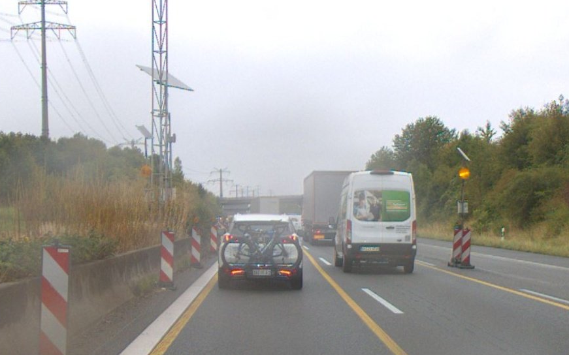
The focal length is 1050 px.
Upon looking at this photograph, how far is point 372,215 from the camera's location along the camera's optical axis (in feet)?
94.6

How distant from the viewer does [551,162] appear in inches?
3031

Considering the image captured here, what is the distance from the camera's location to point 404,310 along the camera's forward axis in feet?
57.9

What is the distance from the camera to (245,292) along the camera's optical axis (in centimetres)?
2144

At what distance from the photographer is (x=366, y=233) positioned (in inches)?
1133

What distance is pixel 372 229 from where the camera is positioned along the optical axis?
2880cm

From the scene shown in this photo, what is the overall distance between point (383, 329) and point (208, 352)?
336cm

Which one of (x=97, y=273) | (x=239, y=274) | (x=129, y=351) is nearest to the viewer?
(x=129, y=351)

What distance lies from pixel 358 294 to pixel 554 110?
59509mm

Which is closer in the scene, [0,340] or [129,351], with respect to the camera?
[0,340]

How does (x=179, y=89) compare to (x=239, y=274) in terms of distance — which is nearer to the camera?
(x=239, y=274)

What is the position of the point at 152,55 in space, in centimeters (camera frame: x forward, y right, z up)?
(3801, -473, 415)

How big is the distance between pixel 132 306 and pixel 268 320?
3.03m

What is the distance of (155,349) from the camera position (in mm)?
12080

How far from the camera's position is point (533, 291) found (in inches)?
872

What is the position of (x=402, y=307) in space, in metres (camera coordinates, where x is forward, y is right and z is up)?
(18.37, 2.06, -2.16)

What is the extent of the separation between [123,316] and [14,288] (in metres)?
5.56

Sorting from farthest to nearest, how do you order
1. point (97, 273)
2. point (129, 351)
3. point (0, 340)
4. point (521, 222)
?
point (521, 222) > point (97, 273) > point (129, 351) > point (0, 340)

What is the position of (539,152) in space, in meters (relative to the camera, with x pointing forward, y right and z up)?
(78.30, 18.97, 1.77)

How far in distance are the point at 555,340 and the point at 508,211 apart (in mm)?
57087

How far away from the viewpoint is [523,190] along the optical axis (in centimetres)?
6772

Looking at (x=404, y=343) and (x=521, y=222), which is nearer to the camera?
(x=404, y=343)

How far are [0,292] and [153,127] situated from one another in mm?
28136
